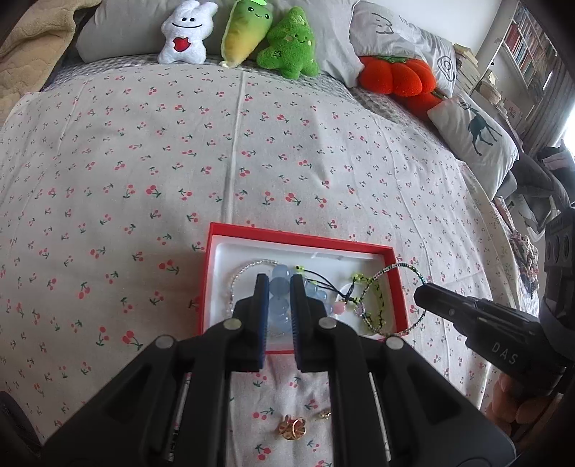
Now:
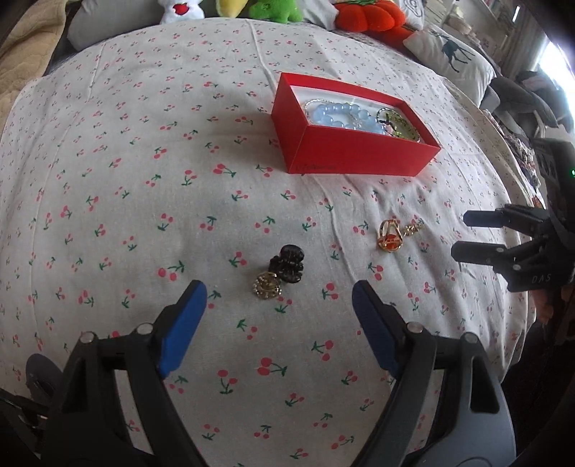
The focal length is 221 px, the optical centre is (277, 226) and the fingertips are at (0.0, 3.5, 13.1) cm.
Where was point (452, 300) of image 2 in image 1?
out of view
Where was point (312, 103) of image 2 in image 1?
[249, 270]
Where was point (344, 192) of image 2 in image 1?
[255, 382]
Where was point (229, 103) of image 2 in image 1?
[163, 229]
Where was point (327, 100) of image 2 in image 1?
[274, 260]
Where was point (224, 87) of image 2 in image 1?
[166, 199]
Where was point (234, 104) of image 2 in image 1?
[168, 234]
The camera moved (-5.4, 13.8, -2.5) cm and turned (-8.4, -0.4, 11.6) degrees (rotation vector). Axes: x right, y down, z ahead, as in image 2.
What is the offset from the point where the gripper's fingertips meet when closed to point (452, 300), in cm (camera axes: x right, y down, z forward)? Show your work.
Same point in image 1: out of view, so can't triangulate
Estimated depth ≈ 15.7 cm
Right of the camera ≈ 17.1 cm
Down from the camera ≈ 7.3 cm
Offset = (right, down, depth) - fingertips = (17.1, 7.3, 15.7) - (0.0, 3.5, 13.1) = (17.1, 3.8, 2.6) cm
Would the fingertips close on that exact spot? no
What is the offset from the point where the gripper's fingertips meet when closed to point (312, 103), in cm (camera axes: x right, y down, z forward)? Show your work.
Same point in image 1: (249, 270)
Lens distortion: too large to triangulate
Estimated depth ≈ 19.9 cm
Right of the camera ≈ 3.6 cm
Down from the camera ≈ -12.5 cm
Offset = (right, down, depth) - fingertips = (3.6, -12.5, 19.9) - (0.0, 3.5, 13.1) = (3.6, -16.0, 6.8) cm
Would the fingertips close on that exact spot? no
